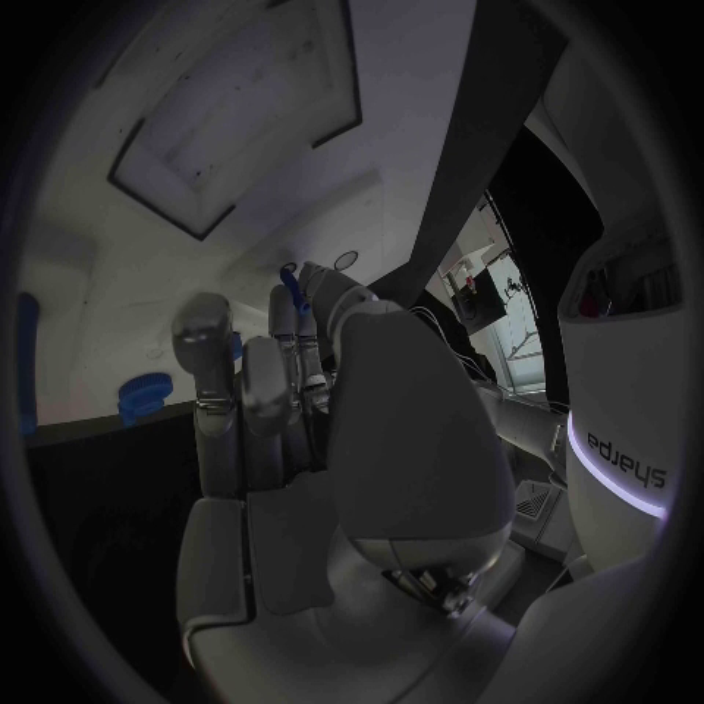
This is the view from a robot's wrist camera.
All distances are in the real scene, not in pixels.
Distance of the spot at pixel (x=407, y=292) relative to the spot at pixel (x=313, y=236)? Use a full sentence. distance from the spot at pixel (x=313, y=236) to the spot at pixel (x=407, y=292) is roughly 34.2 centimeters
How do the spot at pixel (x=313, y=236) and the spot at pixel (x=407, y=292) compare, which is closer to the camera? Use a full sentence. Between the spot at pixel (x=313, y=236) and the spot at pixel (x=407, y=292), the one more in the foreground is the spot at pixel (x=313, y=236).
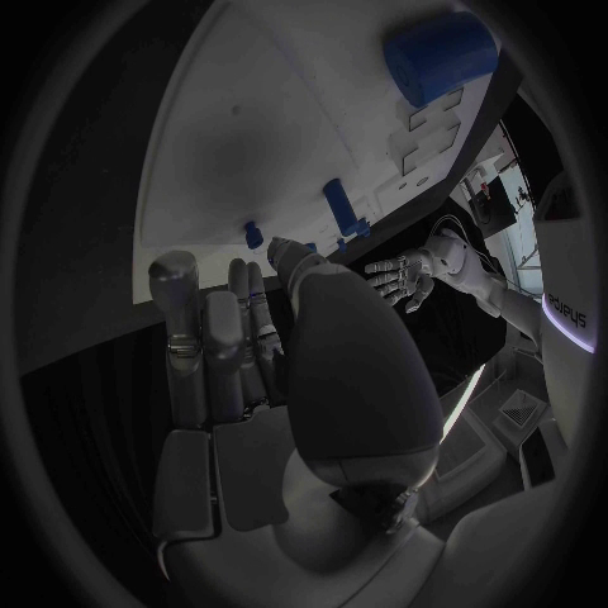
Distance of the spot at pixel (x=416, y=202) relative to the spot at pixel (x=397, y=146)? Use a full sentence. distance from the spot at pixel (x=397, y=146) to the spot at pixel (x=416, y=202) is roughly 29.4 centimeters
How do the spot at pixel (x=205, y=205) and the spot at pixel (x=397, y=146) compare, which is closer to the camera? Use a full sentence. Between the spot at pixel (x=205, y=205) and the spot at pixel (x=397, y=146), the one more in the foreground is the spot at pixel (x=205, y=205).
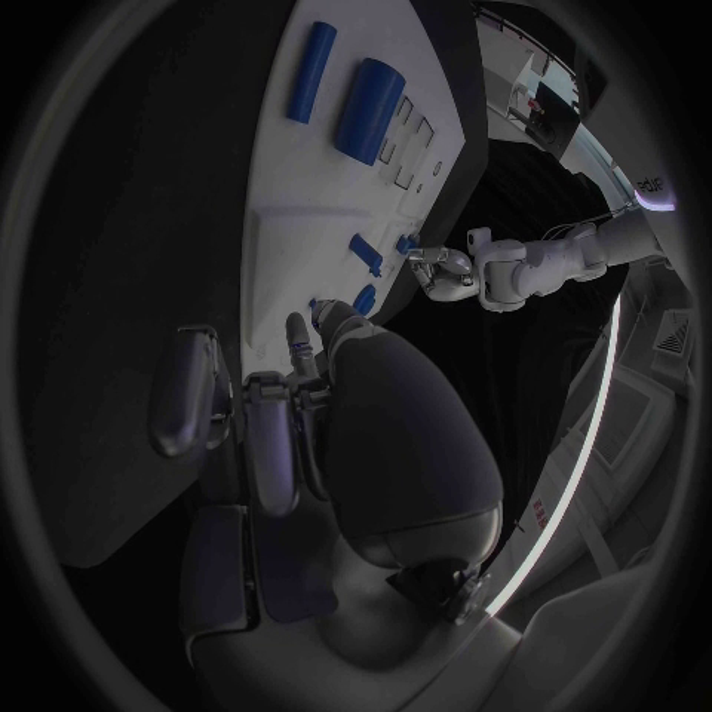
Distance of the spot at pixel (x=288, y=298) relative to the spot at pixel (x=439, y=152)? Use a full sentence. distance from the spot at pixel (x=439, y=152) to the spot at pixel (x=288, y=298) is roughly 28.0 centimeters
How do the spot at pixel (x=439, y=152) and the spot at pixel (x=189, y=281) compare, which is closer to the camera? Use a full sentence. Between the spot at pixel (x=439, y=152) and the spot at pixel (x=189, y=281), the one more in the foreground is the spot at pixel (x=189, y=281).
